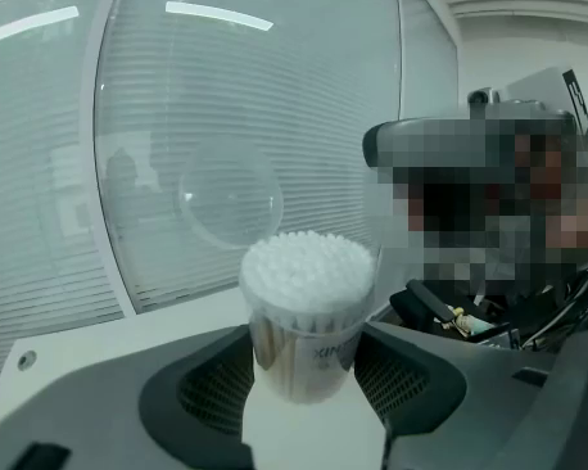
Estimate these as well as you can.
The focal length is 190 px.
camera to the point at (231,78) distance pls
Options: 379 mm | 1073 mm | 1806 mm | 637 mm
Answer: 379 mm
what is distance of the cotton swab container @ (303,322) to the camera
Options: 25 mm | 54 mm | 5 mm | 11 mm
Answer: 54 mm
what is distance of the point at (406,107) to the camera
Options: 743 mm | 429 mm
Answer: 743 mm
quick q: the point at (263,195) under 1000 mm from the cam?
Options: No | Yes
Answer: Yes
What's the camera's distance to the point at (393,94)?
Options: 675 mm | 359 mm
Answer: 675 mm
